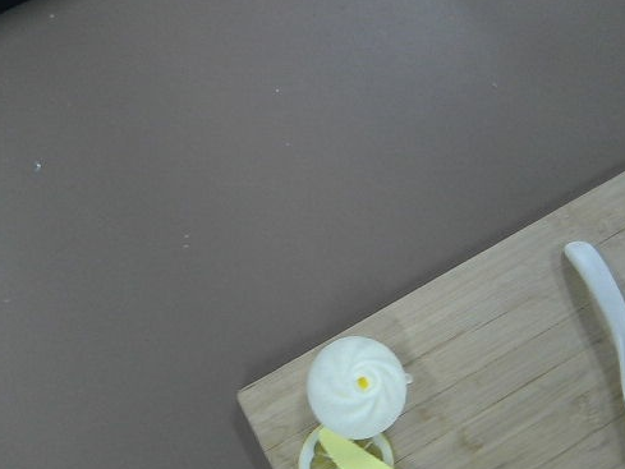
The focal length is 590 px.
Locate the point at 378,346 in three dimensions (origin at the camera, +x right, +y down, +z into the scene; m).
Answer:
(0.039, 0.067, 0.352)

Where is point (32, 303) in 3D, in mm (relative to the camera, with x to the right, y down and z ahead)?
(-190, 47, 396)

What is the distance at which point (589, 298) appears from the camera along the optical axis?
39.1 cm

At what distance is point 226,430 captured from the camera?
37.6cm

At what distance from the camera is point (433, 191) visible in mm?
427

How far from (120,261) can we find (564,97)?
34.2 centimetres

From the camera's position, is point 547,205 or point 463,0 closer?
point 547,205

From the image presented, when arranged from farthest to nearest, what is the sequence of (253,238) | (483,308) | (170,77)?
(170,77)
(253,238)
(483,308)

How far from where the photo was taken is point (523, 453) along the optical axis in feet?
1.19

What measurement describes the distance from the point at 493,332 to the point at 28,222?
0.33 meters

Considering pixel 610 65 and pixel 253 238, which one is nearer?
pixel 253 238

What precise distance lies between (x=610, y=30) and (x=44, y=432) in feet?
1.64

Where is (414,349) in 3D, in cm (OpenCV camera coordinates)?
(6.5, 7.3, 37.9)

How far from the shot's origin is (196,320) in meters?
0.40

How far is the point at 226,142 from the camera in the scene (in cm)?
43.3

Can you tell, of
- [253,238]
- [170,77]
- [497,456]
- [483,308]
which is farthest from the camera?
[170,77]

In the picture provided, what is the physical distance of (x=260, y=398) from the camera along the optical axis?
0.37 metres

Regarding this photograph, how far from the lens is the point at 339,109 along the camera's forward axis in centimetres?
44.3

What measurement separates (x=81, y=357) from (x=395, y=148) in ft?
0.86

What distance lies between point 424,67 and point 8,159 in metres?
0.31

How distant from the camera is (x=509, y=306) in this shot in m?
0.39

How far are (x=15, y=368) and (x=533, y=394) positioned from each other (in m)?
0.34

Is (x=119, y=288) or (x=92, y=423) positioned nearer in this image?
(x=92, y=423)
